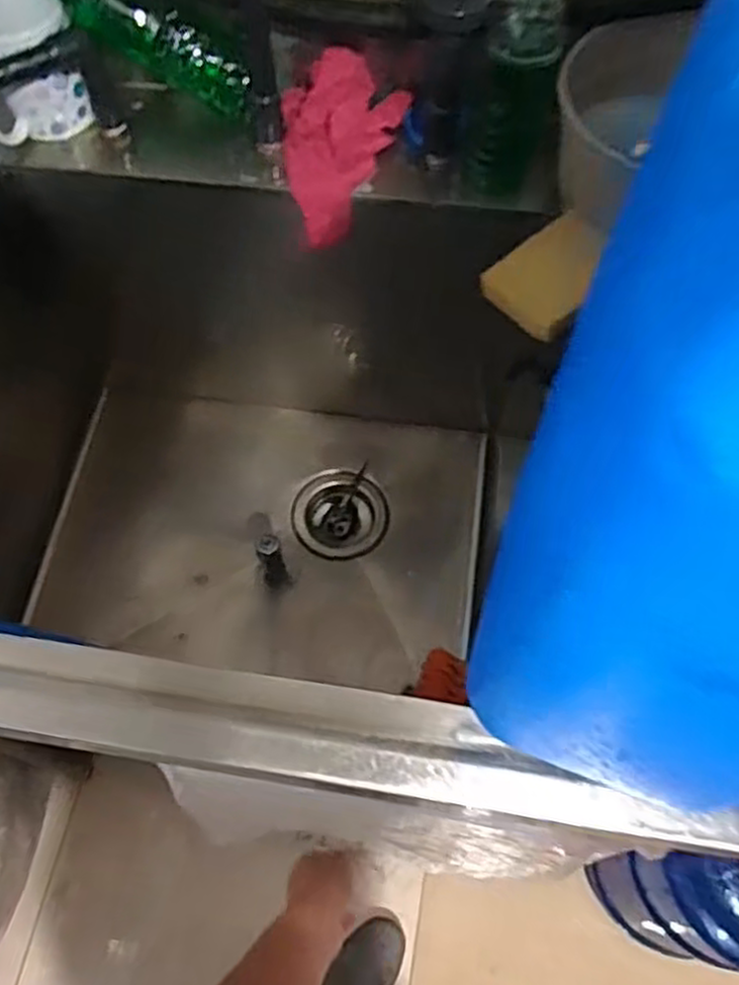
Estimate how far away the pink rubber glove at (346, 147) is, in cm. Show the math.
Endpoints: (399, 90), (318, 248)
Actual size: about 16.0 cm
Apparent size = sqrt((399 - 318)^2 + (248 - 90)^2) = 178 px
Focal length: about 750 px
Depth = focal length * actual size / apparent size = 750 * 16.0 / 178 = 67.4 cm
